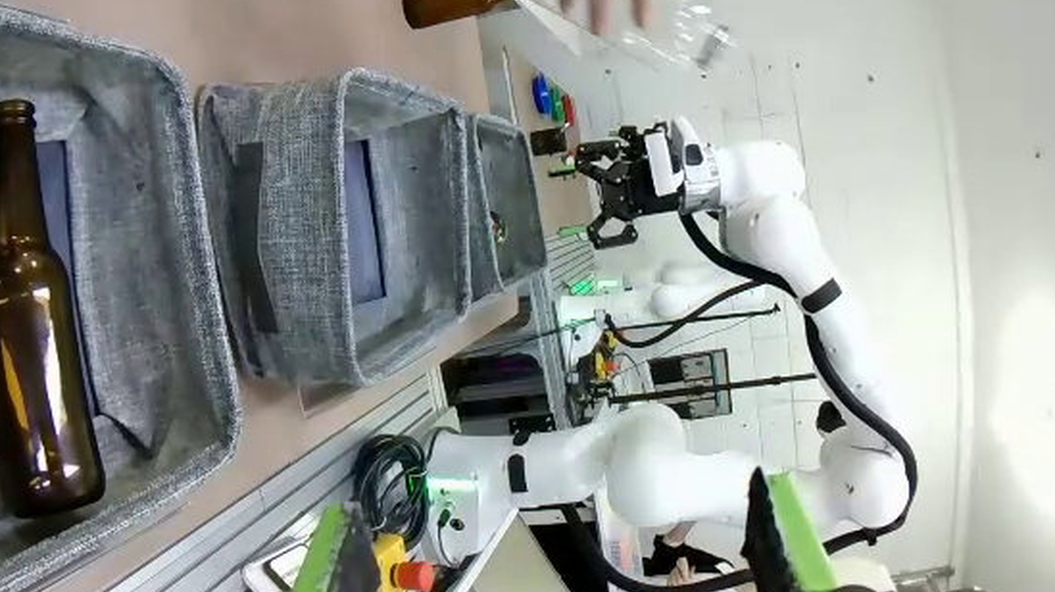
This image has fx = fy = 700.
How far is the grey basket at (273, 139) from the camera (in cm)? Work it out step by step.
True size ≈ 20.2 cm
Opposite edges: (325, 81), (362, 384)
Apparent size = √((362 − 325)² + (384 − 81)²) = 305 px
Depth = focal length × true size ÷ apparent size = 700 × 20.2 ÷ 305 = 46.4 cm
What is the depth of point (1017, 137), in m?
2.283
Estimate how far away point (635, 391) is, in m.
2.908
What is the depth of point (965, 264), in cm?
301.7
